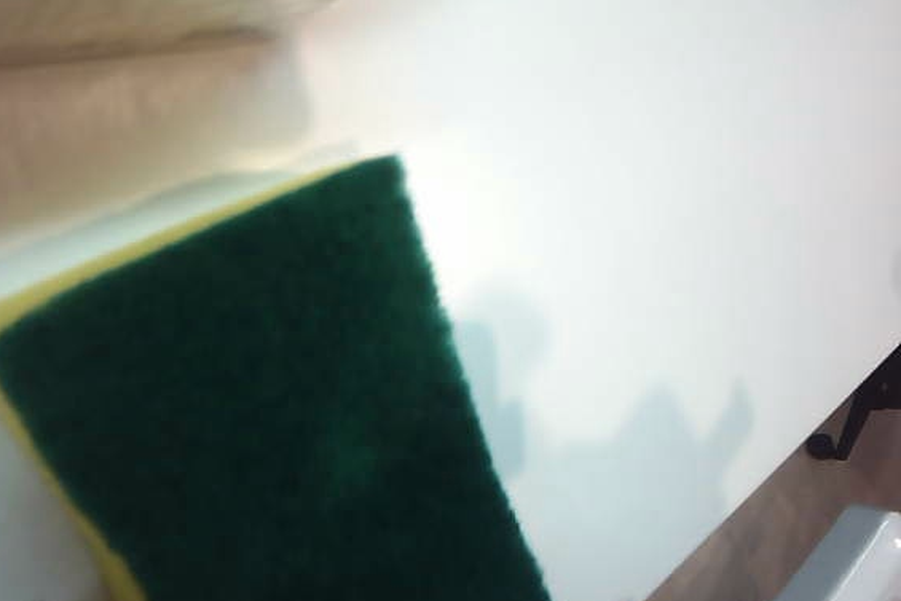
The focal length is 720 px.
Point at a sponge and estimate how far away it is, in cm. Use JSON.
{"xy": [278, 472], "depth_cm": 11.2}
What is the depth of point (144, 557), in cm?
10.0
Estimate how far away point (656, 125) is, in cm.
21.3
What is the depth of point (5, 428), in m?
0.113
